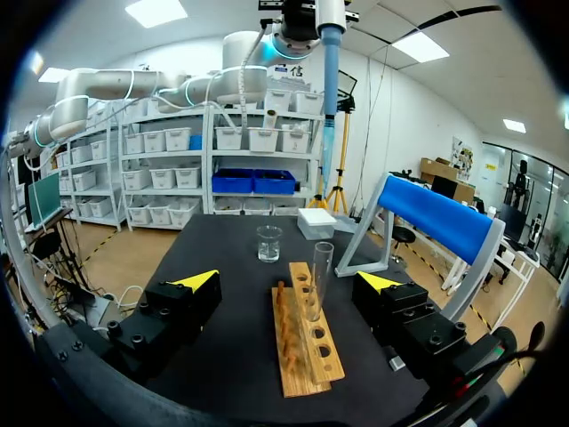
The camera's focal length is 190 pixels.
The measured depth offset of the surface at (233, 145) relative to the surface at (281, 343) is one hundred fifty centimetres.
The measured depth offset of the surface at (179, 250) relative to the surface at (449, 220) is twenty-eight centimetres.
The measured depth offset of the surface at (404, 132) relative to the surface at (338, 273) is two hundred three centimetres.
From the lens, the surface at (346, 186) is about two hundred sixty-one centimetres away.
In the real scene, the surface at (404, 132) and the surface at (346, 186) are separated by one hundred forty-four centimetres, point to point.
